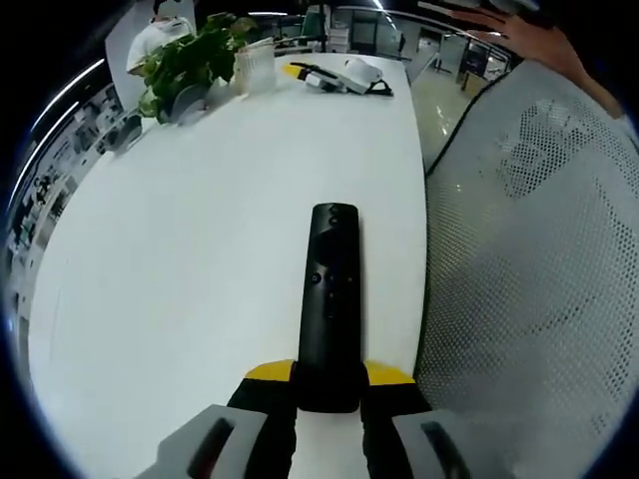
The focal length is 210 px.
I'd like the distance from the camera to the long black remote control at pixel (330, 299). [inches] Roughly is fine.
The long black remote control at pixel (330, 299) sits about 5 inches away.
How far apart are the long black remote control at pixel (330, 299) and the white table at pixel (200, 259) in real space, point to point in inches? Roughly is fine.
Approximately 5 inches.
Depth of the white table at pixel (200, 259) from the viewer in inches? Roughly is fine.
It's roughly 6 inches from the lens.
